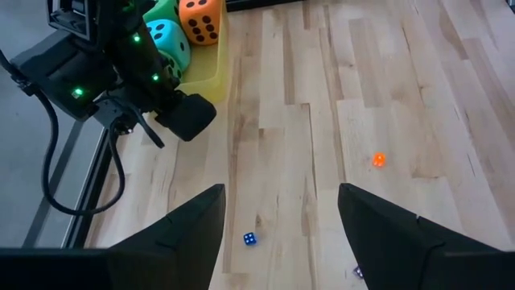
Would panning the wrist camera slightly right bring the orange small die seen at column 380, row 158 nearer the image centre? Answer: yes
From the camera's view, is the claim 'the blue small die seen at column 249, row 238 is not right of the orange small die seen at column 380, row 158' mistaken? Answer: no
